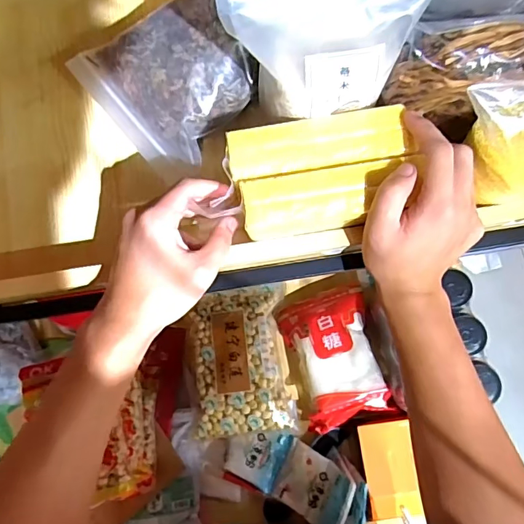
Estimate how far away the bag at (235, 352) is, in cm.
65.4
